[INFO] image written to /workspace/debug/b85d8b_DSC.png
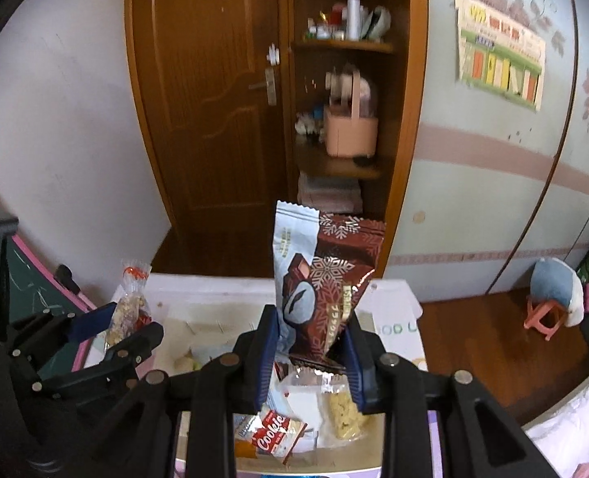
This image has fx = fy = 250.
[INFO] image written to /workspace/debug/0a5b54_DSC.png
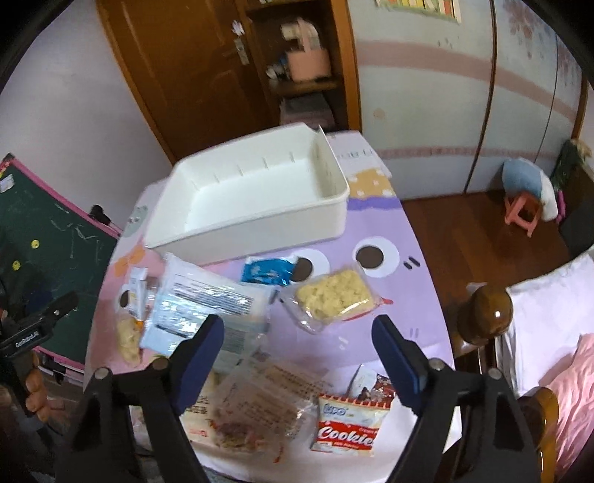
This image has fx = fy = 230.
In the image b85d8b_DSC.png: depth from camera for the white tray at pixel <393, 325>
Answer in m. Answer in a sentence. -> From where the picture was taken, the white tray at pixel <393, 325> is about 0.405 meters away.
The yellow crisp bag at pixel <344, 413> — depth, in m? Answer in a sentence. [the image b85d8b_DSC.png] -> Looking through the camera, the yellow crisp bag at pixel <344, 413> is about 0.273 meters away.
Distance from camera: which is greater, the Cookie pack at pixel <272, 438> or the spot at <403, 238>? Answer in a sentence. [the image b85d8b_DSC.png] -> Of the two, the Cookie pack at pixel <272, 438> and the spot at <403, 238>, the farther is the spot at <403, 238>.
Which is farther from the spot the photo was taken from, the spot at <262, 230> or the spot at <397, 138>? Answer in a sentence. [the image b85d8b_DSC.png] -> Comparing the spot at <262, 230> with the spot at <397, 138>, the object at greater depth is the spot at <262, 230>.
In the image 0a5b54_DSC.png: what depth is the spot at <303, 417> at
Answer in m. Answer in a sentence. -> The z-distance from the camera to the spot at <303, 417> is 0.179 meters.
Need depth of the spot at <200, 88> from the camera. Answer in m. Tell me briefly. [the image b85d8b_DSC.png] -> The camera depth at the spot at <200, 88> is 1.082 meters.
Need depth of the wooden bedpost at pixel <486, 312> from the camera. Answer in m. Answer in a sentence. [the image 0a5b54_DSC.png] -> From the lens, the wooden bedpost at pixel <486, 312> is about 0.305 meters away.
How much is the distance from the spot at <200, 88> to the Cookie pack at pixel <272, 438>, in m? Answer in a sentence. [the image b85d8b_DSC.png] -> The direct distance between the spot at <200, 88> and the Cookie pack at pixel <272, 438> works out to 1.422 meters.
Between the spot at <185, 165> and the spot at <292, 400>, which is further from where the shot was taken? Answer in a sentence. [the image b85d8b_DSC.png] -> For the spot at <292, 400> versus the spot at <185, 165>, the deeper object is the spot at <185, 165>.
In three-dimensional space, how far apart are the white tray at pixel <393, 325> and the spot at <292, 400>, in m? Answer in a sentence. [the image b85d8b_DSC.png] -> A straight line from the white tray at pixel <393, 325> to the spot at <292, 400> would be 0.219 meters long.
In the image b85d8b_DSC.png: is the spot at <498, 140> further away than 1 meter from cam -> No
